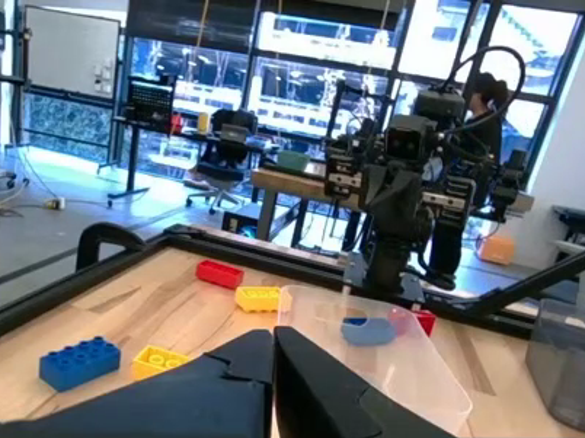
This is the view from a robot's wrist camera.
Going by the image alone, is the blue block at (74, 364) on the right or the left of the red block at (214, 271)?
Left
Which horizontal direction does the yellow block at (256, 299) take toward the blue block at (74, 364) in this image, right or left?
Left
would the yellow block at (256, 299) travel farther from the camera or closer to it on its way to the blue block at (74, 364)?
Closer
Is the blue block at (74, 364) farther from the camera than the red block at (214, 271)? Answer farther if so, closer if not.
Closer
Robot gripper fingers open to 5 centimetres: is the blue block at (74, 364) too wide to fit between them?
No
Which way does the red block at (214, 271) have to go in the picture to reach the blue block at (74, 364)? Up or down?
Down
